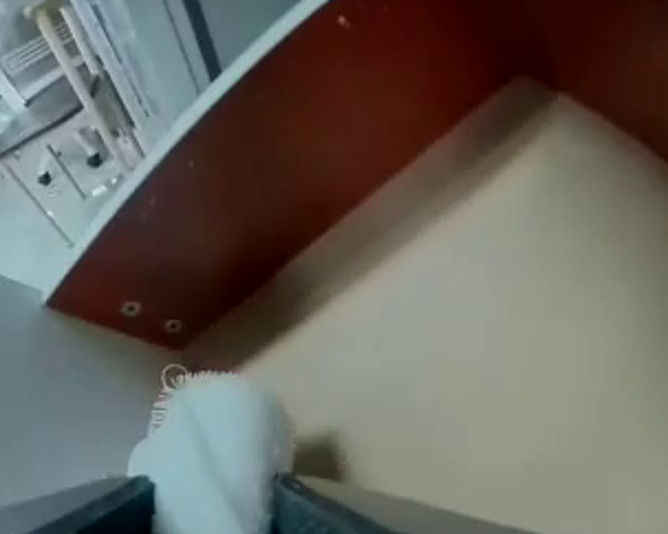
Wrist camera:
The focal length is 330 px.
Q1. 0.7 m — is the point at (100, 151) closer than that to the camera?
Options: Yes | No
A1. No

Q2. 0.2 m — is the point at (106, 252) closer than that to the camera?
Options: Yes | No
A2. Yes

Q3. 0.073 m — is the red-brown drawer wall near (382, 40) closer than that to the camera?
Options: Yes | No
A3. No

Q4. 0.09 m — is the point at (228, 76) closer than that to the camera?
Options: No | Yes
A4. No

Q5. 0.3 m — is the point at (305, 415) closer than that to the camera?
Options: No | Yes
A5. Yes

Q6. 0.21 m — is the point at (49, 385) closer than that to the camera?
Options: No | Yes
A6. Yes

